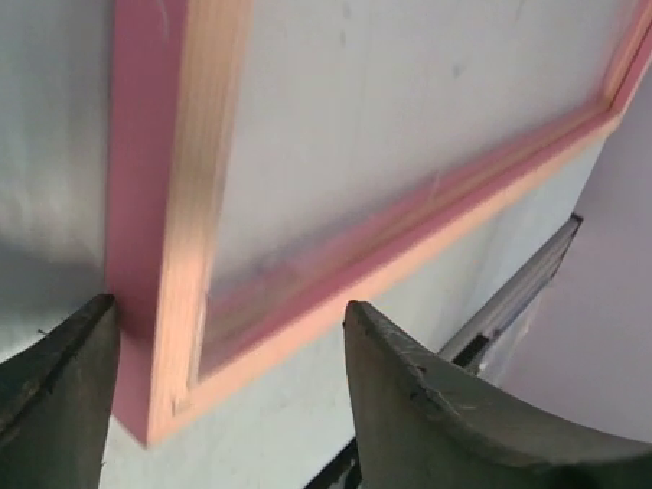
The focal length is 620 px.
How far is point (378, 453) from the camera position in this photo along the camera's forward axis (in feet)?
0.374

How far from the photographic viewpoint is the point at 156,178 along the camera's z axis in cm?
12.3

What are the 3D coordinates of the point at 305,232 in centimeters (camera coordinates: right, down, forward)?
(-0.8, -0.4, 21.3)

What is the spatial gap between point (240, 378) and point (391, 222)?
103 millimetres

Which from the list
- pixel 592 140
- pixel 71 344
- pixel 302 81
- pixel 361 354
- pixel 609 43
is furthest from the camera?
pixel 592 140

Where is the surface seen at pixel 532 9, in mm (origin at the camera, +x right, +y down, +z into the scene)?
(90, -104, 287)

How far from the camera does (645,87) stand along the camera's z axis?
613mm

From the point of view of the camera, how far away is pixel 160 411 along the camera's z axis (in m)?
0.164

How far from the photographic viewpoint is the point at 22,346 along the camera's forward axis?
131 mm

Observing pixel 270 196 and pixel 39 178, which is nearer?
pixel 39 178

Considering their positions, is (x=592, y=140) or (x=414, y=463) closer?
(x=414, y=463)

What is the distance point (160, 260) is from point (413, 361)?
6.0cm

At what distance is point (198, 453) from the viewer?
0.234 meters

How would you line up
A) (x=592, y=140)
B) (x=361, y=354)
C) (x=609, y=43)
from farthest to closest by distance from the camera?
(x=592, y=140)
(x=609, y=43)
(x=361, y=354)

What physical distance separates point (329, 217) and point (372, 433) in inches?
4.47

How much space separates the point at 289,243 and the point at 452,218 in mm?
131

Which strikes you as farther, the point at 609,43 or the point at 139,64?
the point at 609,43

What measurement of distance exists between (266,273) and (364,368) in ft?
0.279

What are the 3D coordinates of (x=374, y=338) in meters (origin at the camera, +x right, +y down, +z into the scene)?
(0.008, 0.017, 0.117)

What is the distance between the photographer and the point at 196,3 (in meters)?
0.108

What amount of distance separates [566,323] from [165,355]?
701mm

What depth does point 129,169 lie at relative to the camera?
0.409 feet

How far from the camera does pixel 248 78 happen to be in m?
0.150
